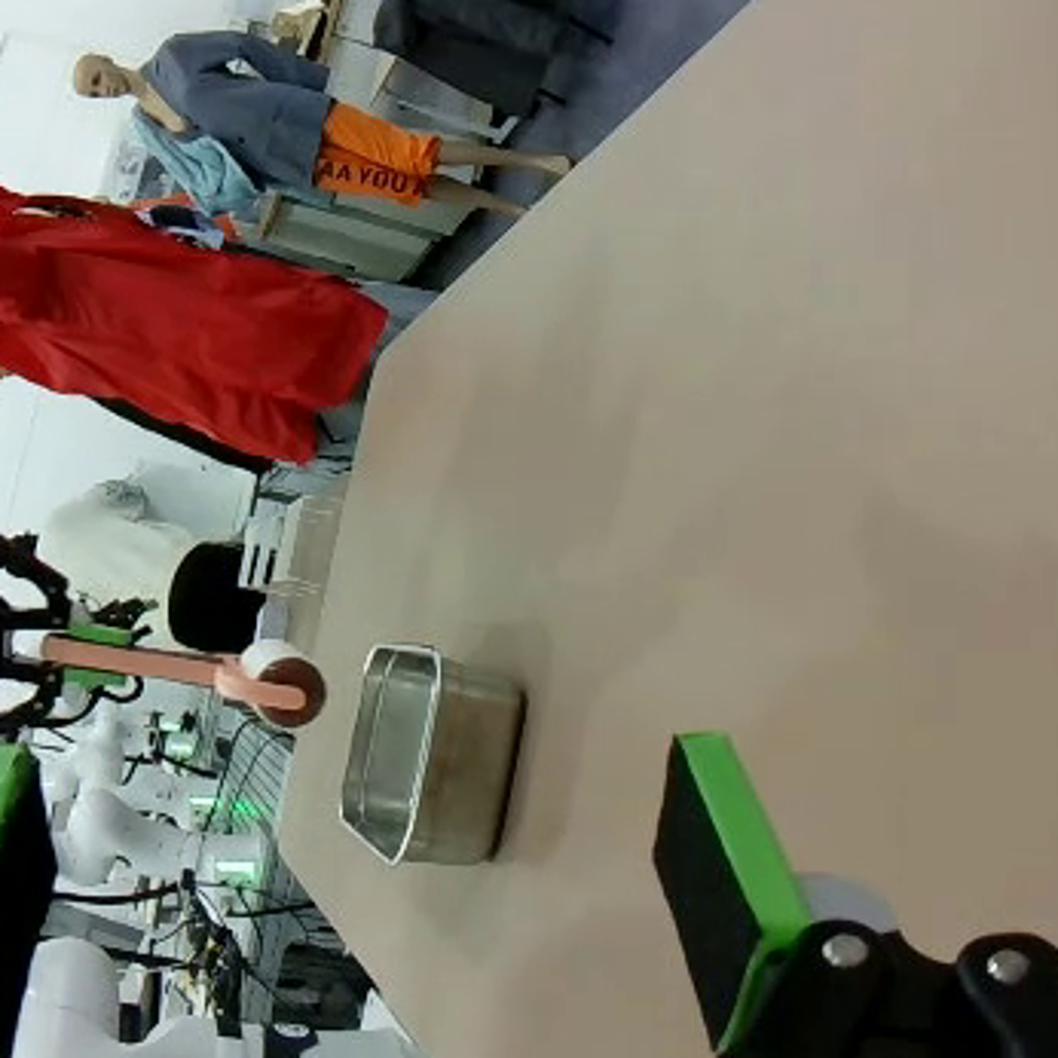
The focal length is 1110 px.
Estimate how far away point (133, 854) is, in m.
2.142
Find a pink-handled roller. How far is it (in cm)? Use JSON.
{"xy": [252, 680], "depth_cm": 64.5}
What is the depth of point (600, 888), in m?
0.467
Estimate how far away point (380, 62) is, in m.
3.722
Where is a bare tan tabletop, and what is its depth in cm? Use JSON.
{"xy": [921, 334], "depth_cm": 34.3}
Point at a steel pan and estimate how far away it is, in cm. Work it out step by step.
Pixel: (429, 759)
Edge pixels: (413, 861), (450, 660)
Size in the image = sqrt((450 - 413)^2 + (861 - 660)^2) = 204 px
Physical size: about 11.3 cm
Depth = focal length * physical size / size in the image = 1110 * 11.3 / 204 = 61.5 cm
